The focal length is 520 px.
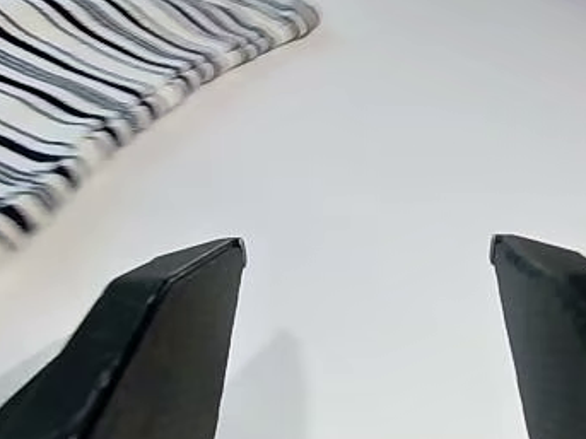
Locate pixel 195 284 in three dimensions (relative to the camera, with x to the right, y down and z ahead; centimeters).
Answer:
(-1.5, 1.0, 8.3)

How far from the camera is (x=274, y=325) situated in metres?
0.153

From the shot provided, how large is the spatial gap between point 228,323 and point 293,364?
5.2 cm

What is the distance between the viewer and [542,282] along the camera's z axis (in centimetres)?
7.1

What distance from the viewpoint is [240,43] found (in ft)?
0.779

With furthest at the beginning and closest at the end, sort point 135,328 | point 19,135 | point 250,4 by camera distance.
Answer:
point 250,4
point 19,135
point 135,328

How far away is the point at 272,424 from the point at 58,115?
11.5 cm

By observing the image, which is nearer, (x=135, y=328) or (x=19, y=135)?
(x=135, y=328)

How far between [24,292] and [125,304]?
7.6cm

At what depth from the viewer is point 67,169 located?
0.162m

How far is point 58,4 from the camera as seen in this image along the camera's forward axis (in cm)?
21.3

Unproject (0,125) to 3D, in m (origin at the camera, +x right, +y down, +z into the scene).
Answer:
(-0.083, -0.027, 0.166)

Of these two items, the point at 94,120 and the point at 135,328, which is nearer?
the point at 135,328

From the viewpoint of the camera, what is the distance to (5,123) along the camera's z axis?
0.548ft

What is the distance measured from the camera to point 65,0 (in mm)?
215

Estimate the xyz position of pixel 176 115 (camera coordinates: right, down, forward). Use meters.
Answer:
(-0.041, -0.037, 0.195)

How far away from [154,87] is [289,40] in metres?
0.084

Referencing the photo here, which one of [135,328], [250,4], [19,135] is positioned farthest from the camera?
[250,4]

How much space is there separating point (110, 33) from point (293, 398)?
0.508 feet

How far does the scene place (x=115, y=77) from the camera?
0.644 feet

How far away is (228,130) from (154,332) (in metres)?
0.139

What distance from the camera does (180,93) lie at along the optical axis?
0.203 meters
